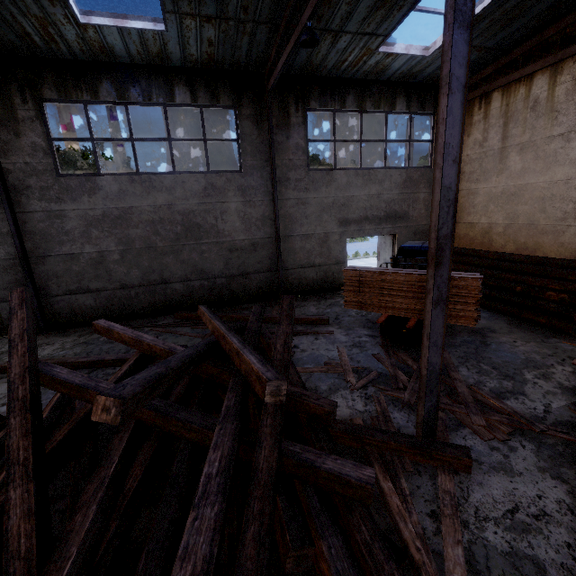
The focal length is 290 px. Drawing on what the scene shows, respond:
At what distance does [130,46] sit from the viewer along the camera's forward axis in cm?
783

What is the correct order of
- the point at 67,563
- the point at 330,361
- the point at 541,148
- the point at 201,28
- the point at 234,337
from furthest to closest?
the point at 541,148
the point at 201,28
the point at 330,361
the point at 234,337
the point at 67,563

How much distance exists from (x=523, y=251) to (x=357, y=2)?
931 centimetres

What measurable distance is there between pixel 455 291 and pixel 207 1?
8428 millimetres

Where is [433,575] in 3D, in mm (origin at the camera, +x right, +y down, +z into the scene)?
(1349, 2670, 2674)

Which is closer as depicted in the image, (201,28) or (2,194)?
(201,28)

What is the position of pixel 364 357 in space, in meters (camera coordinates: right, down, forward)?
(1.81, 1.64, 6.77)

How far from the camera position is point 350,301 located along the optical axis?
6.80m

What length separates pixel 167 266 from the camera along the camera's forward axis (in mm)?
10109

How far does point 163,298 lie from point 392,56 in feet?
36.6

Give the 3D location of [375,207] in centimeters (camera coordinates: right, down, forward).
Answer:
(360, -331, 1182)

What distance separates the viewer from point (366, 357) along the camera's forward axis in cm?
676

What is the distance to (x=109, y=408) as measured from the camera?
8.09 ft

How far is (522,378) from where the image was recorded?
18.5 feet

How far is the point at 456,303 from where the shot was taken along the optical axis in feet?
18.2

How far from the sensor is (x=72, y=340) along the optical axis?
28.7 feet

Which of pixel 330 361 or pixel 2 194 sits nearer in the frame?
pixel 330 361

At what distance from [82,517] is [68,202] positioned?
30.6 ft

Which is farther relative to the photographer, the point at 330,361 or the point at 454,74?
the point at 330,361

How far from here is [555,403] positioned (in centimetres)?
491

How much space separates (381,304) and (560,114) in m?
8.66

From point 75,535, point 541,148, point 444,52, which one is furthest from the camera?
point 541,148

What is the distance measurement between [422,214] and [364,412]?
1030 centimetres
